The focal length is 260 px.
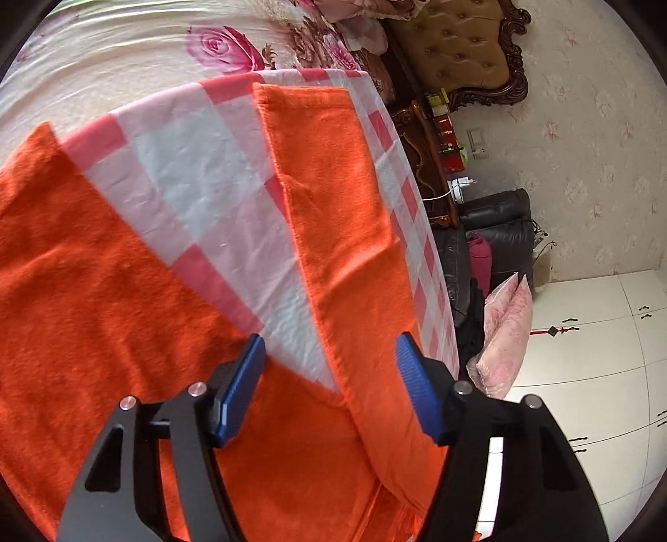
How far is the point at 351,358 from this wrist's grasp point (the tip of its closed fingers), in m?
0.070

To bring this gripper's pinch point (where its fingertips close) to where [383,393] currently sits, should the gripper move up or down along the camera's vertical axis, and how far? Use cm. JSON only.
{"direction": "down", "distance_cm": 7.8}

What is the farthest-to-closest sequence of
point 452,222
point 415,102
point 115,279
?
point 452,222, point 415,102, point 115,279

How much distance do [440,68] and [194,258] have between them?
1298 millimetres

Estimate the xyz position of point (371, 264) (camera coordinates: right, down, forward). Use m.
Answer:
(0.034, -0.008, 0.220)

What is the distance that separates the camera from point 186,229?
0.102 metres

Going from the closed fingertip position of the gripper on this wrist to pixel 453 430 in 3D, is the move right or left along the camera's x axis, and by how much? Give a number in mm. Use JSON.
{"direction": "right", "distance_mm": 37}

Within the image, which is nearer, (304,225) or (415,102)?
(304,225)

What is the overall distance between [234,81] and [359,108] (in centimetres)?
18.7

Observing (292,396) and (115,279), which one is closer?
(115,279)

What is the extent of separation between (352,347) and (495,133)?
4.568 ft

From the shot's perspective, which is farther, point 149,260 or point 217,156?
point 217,156

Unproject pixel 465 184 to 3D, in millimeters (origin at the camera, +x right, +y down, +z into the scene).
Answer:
(620, -413, 1029)

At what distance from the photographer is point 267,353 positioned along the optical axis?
13.6 cm

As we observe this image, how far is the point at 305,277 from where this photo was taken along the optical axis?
0.165m

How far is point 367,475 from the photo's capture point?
19.5 centimetres

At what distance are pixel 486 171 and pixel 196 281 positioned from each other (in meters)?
1.501

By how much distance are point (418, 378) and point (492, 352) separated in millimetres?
1084

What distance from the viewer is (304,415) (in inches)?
5.66

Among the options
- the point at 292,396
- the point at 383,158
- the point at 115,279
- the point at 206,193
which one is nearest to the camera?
the point at 115,279

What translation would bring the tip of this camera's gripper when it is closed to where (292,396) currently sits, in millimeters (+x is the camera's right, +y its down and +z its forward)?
(-23, 38, 8)

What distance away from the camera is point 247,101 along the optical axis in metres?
0.131

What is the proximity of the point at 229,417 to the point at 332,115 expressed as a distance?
22.7 centimetres

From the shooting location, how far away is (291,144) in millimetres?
160

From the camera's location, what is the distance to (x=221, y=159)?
117 mm

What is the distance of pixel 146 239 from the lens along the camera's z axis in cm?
8.6

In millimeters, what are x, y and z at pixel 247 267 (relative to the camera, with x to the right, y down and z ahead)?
(-44, -3, 129)
